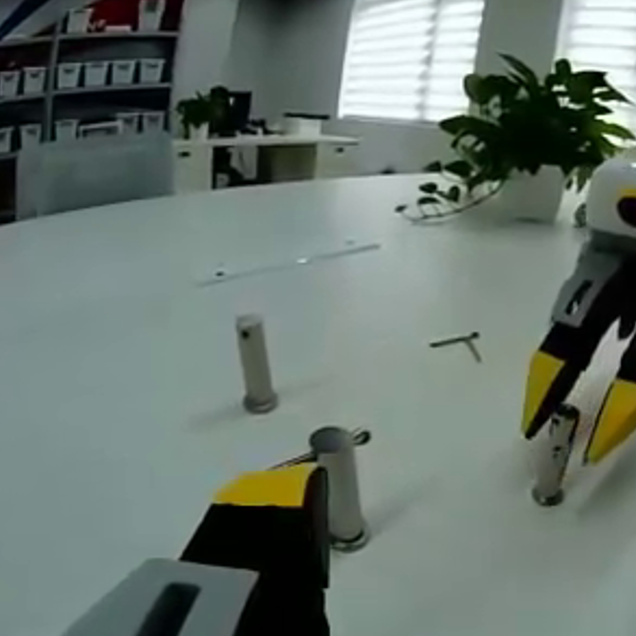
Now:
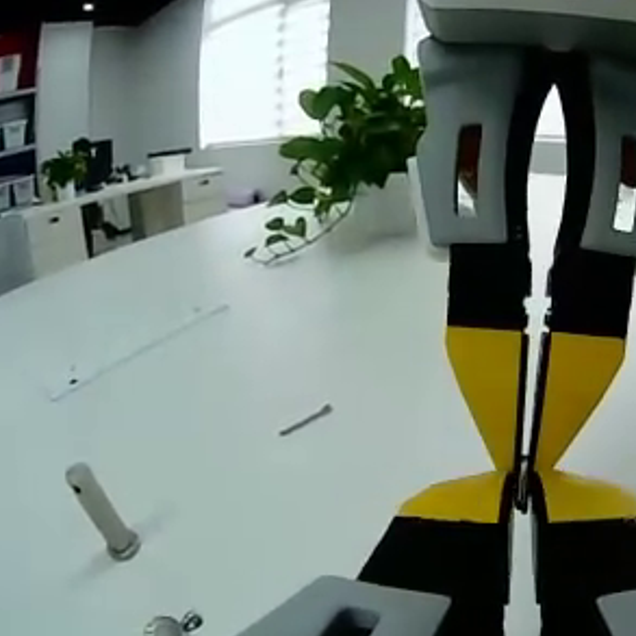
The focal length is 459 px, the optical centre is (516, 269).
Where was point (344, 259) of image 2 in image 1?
[488, 231]
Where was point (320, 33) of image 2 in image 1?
[471, 28]
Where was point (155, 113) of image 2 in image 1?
[297, 77]
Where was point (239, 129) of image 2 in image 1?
[380, 106]
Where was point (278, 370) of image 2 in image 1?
[429, 300]
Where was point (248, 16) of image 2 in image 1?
[401, 0]
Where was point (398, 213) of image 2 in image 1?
[543, 203]
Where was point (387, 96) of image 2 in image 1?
[547, 94]
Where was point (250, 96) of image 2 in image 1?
[395, 77]
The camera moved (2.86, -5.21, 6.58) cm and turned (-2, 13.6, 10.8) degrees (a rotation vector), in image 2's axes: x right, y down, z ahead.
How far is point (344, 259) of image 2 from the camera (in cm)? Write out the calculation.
In image 1: (488, 231)
Lens distortion: too large to triangulate
Estimated depth ≈ 73.4 cm
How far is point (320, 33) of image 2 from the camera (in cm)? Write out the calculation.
In image 1: (471, 28)
Lens distortion: too large to triangulate
Estimated depth ≈ 268.8 cm
